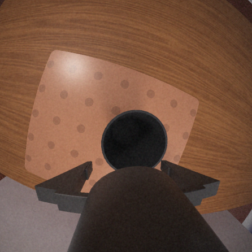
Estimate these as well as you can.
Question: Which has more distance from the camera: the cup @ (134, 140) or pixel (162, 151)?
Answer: cup @ (134, 140)

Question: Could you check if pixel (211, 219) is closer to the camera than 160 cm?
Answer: Yes

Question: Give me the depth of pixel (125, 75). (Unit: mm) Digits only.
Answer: 263

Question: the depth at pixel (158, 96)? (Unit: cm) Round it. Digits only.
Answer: 28

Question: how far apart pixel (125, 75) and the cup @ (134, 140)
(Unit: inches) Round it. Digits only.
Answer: 6

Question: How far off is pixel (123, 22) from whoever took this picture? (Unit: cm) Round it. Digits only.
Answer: 25

